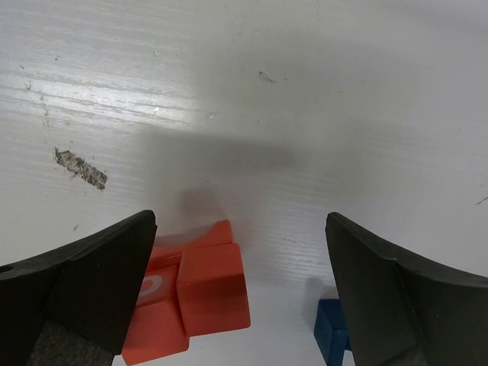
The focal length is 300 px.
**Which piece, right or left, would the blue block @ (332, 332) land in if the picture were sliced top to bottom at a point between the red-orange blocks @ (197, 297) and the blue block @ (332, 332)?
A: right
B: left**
A

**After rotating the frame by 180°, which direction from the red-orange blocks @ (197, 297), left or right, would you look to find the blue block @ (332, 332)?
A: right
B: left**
B

